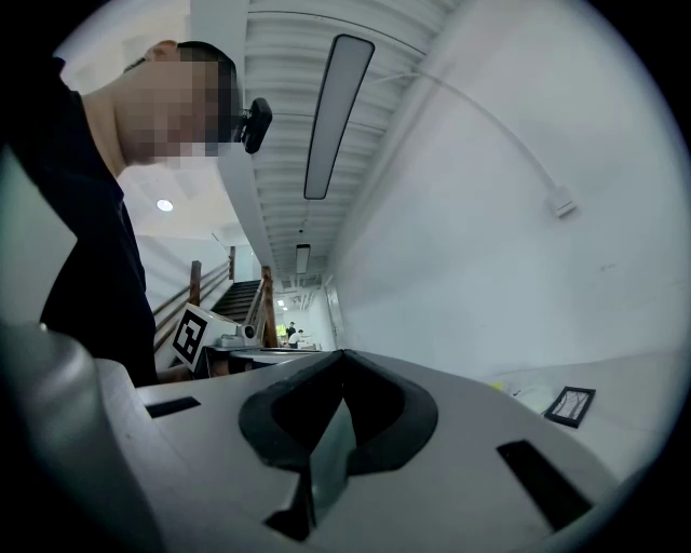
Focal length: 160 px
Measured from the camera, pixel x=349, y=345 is 9.2 ft away.
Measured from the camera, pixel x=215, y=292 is 10.6 ft away.
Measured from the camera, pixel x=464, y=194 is 2.2 ft away.
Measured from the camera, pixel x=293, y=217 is 6.9 ft away.
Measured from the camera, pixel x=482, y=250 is 2.1 ft away.
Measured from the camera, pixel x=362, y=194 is 5.7 ft away.
